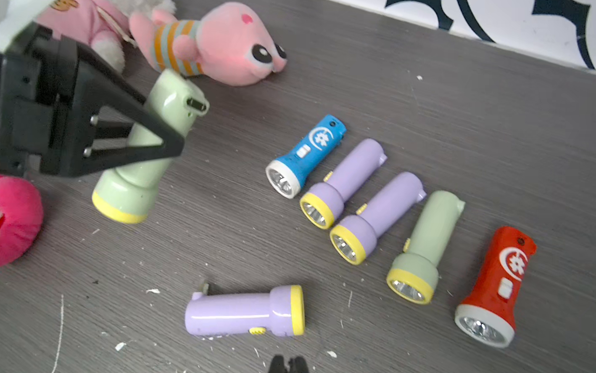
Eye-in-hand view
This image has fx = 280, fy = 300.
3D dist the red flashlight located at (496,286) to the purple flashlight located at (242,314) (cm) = 25
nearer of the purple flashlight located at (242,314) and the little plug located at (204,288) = purple flashlight
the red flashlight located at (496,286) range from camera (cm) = 27
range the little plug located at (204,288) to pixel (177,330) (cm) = 5
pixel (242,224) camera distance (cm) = 35
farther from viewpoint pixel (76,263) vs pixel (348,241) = pixel (76,263)
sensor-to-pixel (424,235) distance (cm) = 30
